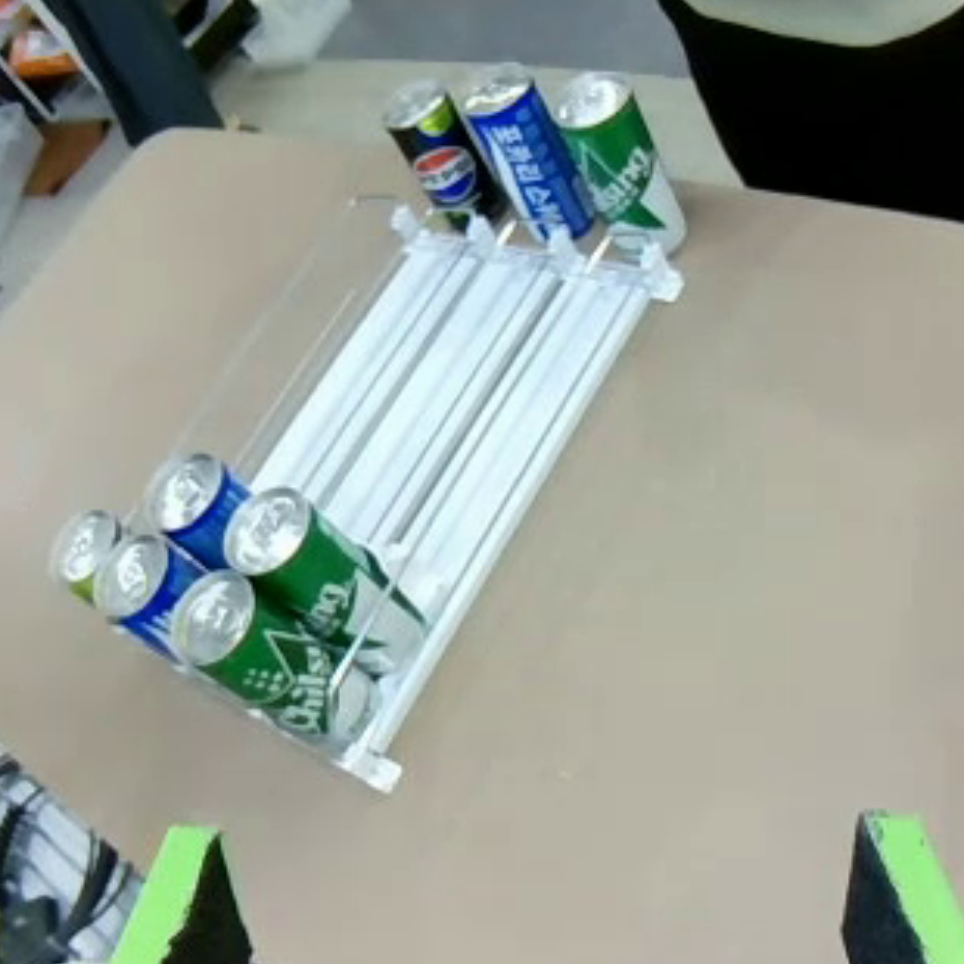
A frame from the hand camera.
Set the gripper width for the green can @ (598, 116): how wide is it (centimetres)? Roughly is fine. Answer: 5 cm
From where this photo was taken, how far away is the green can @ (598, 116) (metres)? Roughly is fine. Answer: 0.67 m
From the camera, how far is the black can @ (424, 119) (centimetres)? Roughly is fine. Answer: 76 cm
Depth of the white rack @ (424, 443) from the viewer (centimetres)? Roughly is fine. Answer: 75 cm
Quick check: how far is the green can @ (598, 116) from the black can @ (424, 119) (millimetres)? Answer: 157 mm
